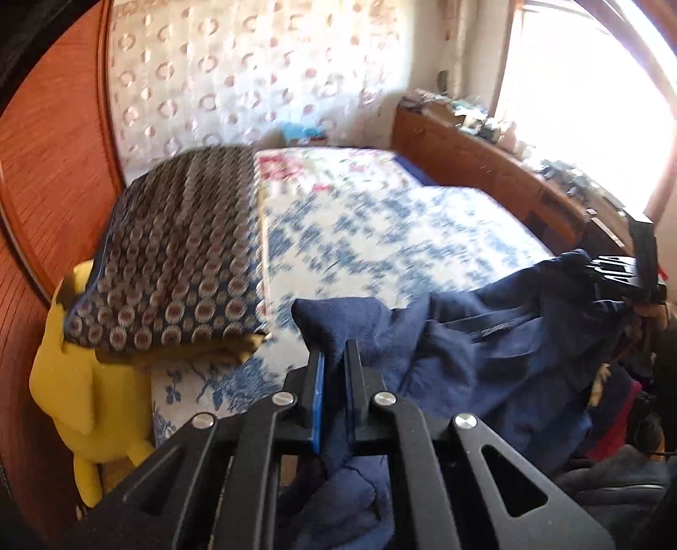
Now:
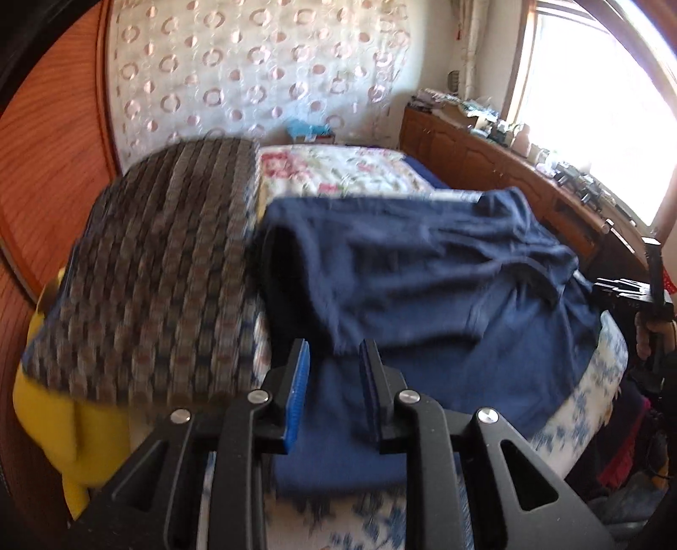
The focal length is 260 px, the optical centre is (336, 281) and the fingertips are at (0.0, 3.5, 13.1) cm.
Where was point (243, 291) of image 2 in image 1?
[248, 262]
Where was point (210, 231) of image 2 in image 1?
[222, 222]
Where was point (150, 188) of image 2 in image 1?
[168, 190]
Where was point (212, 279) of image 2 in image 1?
[225, 254]
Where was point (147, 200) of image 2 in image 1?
[167, 200]
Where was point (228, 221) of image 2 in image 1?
[236, 214]
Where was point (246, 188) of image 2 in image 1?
[248, 190]
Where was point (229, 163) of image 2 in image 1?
[234, 169]
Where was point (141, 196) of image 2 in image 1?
[160, 196]
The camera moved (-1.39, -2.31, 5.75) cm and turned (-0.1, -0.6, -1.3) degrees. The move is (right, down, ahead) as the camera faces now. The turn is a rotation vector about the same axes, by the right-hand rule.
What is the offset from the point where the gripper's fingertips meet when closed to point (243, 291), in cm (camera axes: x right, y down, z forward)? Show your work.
Same point in image 1: (248, 262)
Lens distortion: small
Without the rotation = (248, 262) rotated by (0.1, 0.6, 1.3) degrees = (251, 260)
Shift in y = 260 - 291 = -31 px
Pixels from centre = 260 - 281 = -21 px
Depth = (focal length * move down - pixels from centre * move ahead) / shift = (260 * (-2.31) - (-21) * 5.75) / (-31) = (-600.6 - (-120.75)) / (-31) = -479.85 / (-31) = 15.5 cm
Right of the camera: about -5.8 cm
Down from the camera: about 0.6 cm
Offset = (right, down, depth) - fingertips = (-5.8, 0.6, 15.5) - (0.0, 3.5, 13.1) = (-5.8, -2.9, 2.4) cm
Between the fingers? no
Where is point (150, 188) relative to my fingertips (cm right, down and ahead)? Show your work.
Same point in image 1: (168, 190)
Lens distortion: too large to triangulate
Depth by eye: about 19.9 cm
Right of the camera: about -18.7 cm
Down from the camera: about -9.3 cm
Offset = (right, down, depth) - fingertips = (-18.7, -9.3, 19.9) - (0.0, 3.5, 13.1) = (-18.7, -12.8, 6.8) cm
Between the fingers? no
